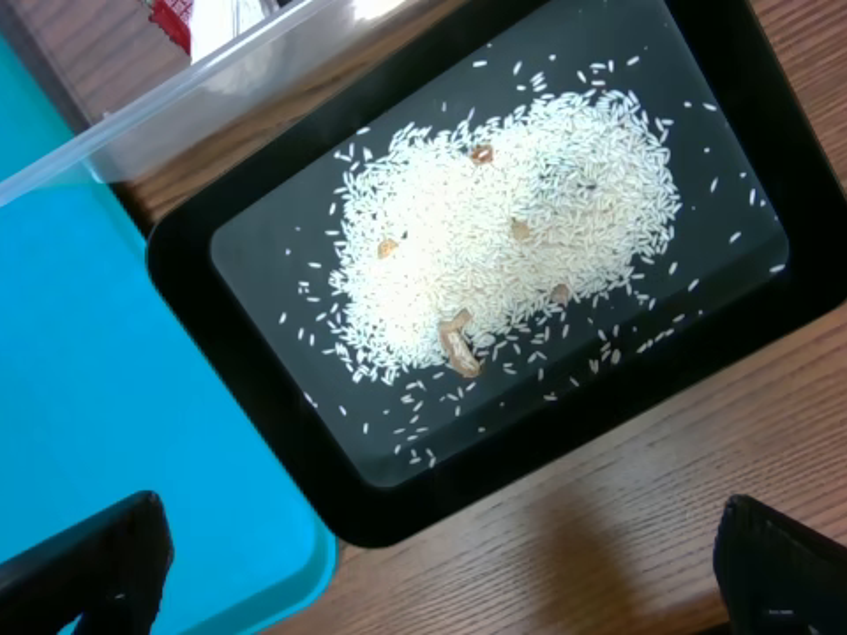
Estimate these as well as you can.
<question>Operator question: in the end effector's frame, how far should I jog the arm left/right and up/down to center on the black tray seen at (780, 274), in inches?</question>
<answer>Right by 6.5 inches, down by 1.0 inches</answer>
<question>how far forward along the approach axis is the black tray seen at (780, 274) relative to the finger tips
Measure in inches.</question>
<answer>7.5 inches</answer>
